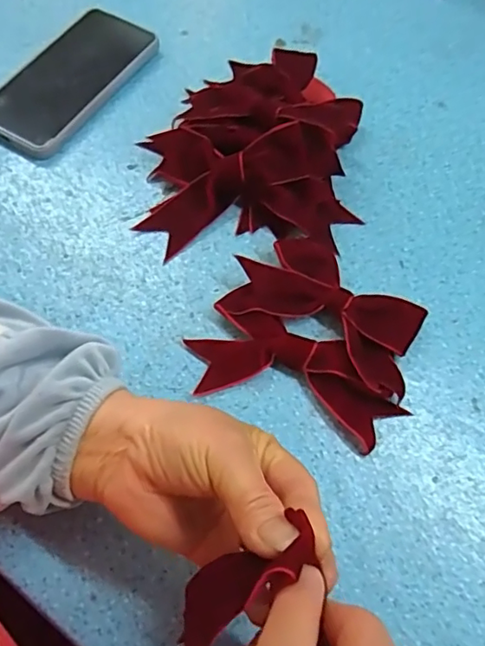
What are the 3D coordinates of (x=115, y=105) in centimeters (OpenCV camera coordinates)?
(-10.8, -18.4, 47.8)

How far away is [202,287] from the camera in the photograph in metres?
0.398

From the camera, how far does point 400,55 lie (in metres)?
0.519

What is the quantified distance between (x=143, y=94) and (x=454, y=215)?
28.2 cm

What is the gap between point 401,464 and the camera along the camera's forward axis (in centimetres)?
34.1

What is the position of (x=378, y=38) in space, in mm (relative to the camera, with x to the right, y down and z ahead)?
(127, -267, 528)

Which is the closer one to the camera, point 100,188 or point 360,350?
point 360,350

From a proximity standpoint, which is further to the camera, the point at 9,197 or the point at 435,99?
the point at 435,99

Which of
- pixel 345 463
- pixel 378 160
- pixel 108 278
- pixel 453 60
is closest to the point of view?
pixel 345 463

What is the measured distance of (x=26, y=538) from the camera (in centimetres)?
31.5

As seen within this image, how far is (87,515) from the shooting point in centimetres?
32.2

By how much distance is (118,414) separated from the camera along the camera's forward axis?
265 millimetres

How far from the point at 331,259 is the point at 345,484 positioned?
0.533 feet

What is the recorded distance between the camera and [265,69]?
475 millimetres

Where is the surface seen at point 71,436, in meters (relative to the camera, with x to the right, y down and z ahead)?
(-0.081, 0.054, 0.261)

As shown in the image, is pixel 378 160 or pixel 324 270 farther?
pixel 378 160

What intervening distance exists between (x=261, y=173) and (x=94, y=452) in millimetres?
241

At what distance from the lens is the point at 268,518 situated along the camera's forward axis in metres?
0.227

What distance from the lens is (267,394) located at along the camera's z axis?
362 millimetres

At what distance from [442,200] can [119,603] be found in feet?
1.213

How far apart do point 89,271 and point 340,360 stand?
7.48 inches

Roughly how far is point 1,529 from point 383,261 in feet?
1.019

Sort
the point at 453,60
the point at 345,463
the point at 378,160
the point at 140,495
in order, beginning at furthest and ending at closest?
the point at 453,60
the point at 378,160
the point at 345,463
the point at 140,495
